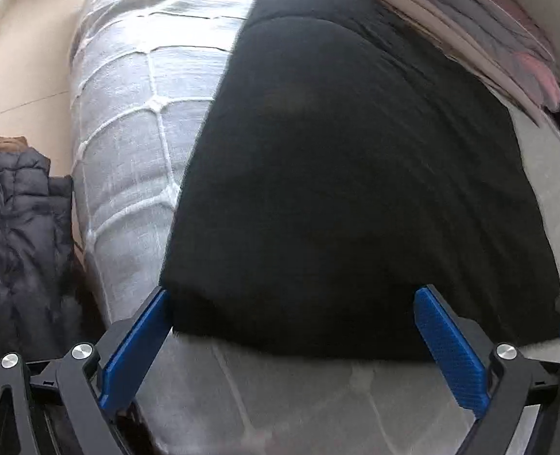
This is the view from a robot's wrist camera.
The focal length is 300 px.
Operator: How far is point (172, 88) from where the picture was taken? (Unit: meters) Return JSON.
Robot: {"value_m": 0.197}
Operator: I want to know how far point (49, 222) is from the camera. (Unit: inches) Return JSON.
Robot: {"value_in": 6.6}
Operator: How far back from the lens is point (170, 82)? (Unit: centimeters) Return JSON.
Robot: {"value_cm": 20.0}
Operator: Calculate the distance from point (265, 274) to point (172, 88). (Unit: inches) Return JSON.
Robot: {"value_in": 6.5}
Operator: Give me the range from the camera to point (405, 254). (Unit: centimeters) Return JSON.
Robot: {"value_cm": 12.5}
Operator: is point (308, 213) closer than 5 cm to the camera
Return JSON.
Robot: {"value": false}
